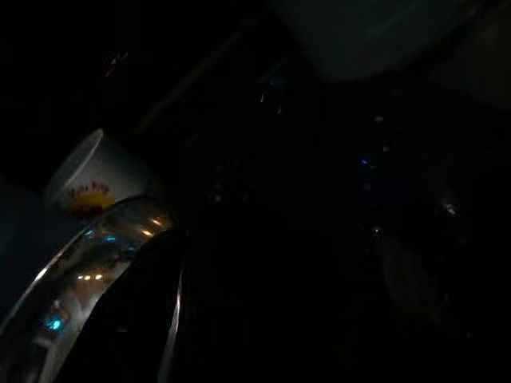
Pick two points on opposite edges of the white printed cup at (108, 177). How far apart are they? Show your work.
Real span ≈ 7.6 cm
Edge pixels: (77, 215), (128, 153)
Span in the image = √((128 − 77)² + (215 − 153)²) = 80 px
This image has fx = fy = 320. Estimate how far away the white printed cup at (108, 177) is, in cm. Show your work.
Distance = focal length × real span / span in the image = 320 × 7.6 / 80 = 30.4 cm
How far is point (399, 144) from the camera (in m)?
0.14
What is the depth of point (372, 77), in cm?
24.7
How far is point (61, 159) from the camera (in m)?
0.37
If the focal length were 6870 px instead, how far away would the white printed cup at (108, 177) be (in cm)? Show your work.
Distance = focal length × real span / span in the image = 6870 × 7.6 / 80 = 652.6 cm
